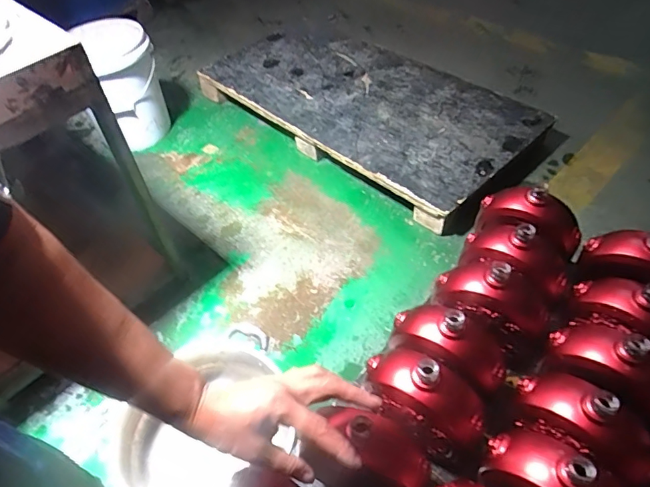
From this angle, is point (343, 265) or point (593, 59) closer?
point (343, 265)

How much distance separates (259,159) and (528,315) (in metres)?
1.209

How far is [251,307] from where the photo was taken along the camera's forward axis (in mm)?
1276

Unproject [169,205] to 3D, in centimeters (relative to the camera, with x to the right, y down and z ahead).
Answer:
(-50.7, -12.5, 153.9)

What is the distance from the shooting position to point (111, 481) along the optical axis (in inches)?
38.91

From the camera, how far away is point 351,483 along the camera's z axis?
556 mm

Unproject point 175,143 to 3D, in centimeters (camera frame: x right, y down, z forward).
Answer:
(-54.1, -36.1, 171.1)

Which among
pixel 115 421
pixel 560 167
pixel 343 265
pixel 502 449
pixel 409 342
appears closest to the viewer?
pixel 502 449

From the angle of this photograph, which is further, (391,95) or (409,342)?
(391,95)

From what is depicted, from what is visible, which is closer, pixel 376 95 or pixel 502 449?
pixel 502 449

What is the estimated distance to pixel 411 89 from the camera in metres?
1.600

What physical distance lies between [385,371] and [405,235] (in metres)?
0.877

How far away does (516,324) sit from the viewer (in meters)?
0.589

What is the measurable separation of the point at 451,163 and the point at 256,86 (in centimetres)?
75.6

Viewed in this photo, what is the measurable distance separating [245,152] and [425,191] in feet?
2.201

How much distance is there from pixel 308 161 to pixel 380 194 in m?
0.289

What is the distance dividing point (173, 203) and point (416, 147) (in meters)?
0.794

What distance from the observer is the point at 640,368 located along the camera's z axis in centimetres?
49.6

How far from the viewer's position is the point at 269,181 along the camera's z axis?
5.147 ft

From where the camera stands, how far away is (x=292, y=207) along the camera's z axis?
1496 millimetres

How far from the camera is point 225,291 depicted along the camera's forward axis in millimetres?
1308

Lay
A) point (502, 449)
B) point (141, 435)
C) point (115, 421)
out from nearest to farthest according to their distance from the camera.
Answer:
point (502, 449)
point (141, 435)
point (115, 421)

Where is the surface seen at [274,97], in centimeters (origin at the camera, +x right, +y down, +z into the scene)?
(-17.6, -50.5, 163.9)
